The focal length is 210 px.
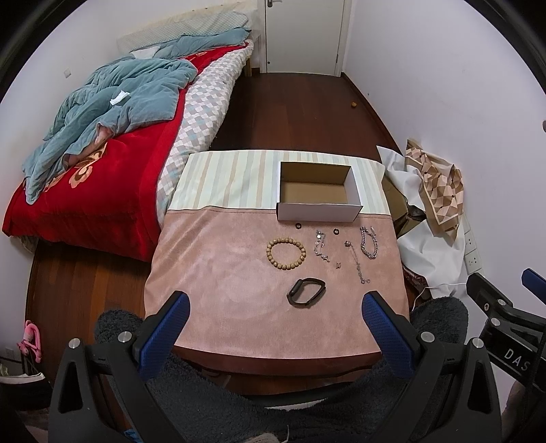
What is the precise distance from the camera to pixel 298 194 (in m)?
0.493

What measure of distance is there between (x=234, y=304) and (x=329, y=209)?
266 millimetres

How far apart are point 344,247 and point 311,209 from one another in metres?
0.111

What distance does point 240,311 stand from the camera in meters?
0.369

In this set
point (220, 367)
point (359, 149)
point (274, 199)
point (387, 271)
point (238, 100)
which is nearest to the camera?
point (220, 367)

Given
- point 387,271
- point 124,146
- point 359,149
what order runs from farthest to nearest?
point 359,149
point 124,146
point 387,271

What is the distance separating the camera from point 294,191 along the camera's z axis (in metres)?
0.497

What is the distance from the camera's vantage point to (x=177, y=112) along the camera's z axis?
0.614m

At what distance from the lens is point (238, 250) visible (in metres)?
0.428

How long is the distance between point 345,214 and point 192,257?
13.31 inches

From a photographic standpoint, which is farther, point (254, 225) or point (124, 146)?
point (124, 146)

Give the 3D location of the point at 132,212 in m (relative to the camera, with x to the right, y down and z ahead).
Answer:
(-0.384, -0.050, 0.469)

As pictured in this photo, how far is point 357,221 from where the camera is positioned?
46.1 cm

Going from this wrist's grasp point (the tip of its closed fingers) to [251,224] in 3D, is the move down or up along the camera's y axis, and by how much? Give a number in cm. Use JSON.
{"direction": "up", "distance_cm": 5.1}

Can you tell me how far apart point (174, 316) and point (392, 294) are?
0.427m

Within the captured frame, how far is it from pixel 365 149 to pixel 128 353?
1466 mm

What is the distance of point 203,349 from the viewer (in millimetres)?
330

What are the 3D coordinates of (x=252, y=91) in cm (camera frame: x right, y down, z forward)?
(-20.6, -127.5, 158.6)

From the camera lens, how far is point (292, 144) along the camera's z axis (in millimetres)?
1212

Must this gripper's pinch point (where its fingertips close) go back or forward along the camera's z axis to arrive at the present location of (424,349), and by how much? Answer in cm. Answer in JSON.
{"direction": "back", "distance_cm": 7.4}

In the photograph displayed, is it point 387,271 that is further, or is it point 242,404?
point 387,271

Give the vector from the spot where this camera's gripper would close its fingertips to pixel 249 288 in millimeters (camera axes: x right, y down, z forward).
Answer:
(-47, 75, 260)

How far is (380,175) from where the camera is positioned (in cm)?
56.4

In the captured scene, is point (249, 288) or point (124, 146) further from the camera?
point (124, 146)

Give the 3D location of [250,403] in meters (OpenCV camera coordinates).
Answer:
(-0.042, 0.295, 0.265)

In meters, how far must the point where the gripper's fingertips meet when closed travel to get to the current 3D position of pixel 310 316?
0.275

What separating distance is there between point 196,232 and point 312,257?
0.846ft
